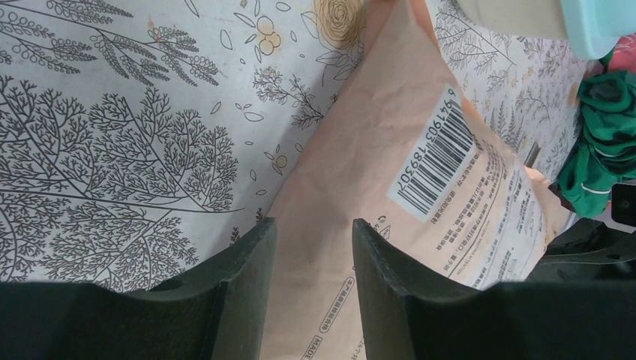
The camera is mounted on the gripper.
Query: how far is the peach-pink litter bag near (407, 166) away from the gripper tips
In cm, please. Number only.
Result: 5.7
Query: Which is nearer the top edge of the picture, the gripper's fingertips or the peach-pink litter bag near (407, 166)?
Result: the peach-pink litter bag near (407, 166)
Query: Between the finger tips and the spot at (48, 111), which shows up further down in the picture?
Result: the finger tips
